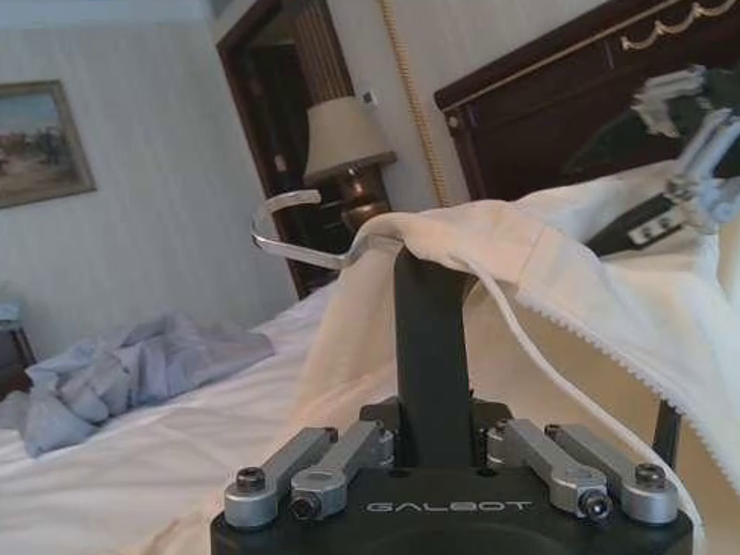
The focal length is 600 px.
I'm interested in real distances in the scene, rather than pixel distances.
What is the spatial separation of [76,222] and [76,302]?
0.422 m

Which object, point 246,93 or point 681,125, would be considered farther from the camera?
point 246,93

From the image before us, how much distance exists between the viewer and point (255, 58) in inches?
145.45

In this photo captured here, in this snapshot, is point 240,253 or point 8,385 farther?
point 240,253

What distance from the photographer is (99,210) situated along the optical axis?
326.4 centimetres

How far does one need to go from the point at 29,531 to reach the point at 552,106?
1.944 metres

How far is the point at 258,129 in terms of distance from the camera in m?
3.697

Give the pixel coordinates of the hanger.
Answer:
(329,258)

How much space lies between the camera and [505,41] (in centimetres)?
213.6

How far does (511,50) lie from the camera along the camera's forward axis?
81.31 inches

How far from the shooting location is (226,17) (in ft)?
11.533

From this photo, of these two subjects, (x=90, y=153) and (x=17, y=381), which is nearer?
(x=17, y=381)

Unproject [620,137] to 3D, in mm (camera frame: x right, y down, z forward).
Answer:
(170, -95, 395)

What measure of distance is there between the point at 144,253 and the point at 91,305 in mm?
391

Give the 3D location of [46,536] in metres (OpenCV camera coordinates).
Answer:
(-0.249, 0.200, 0.469)

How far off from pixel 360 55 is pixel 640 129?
100.14 inches

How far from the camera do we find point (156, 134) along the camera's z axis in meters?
3.476

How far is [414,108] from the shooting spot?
2.576m
